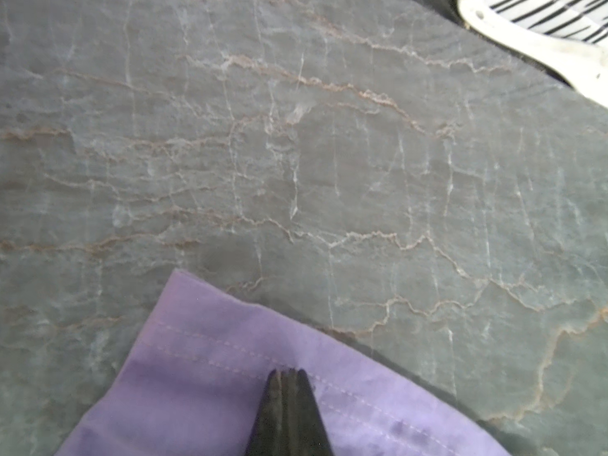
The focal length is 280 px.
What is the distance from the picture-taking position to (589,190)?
16.9 cm

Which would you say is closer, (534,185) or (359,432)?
(359,432)

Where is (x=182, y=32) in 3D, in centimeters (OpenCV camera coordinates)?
(-4.5, -6.8, 9.9)

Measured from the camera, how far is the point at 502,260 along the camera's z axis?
14.1 centimetres

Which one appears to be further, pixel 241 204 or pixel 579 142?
pixel 579 142

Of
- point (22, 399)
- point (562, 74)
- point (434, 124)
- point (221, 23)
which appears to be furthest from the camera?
point (562, 74)

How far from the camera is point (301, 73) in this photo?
0.374 feet

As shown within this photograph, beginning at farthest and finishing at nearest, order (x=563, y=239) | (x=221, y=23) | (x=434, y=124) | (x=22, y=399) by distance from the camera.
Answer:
(x=563, y=239), (x=434, y=124), (x=221, y=23), (x=22, y=399)

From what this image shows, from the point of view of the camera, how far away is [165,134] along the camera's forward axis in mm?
94

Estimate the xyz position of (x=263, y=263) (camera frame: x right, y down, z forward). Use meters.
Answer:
(-0.015, 0.012, 0.102)

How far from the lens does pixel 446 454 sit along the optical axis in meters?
0.117

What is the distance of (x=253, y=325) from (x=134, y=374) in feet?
0.130

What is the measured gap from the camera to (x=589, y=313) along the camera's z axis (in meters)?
0.158

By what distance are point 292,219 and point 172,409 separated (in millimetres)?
72

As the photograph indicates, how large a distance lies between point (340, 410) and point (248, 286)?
0.055 metres

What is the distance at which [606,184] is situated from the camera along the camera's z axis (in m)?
0.174

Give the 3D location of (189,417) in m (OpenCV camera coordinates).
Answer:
(-0.037, 0.057, 0.088)

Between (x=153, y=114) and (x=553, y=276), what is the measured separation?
199 mm

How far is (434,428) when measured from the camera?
117 mm

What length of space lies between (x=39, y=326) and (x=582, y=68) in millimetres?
298

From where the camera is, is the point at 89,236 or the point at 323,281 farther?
the point at 323,281

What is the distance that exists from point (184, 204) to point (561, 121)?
206 millimetres

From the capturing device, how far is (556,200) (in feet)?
0.519
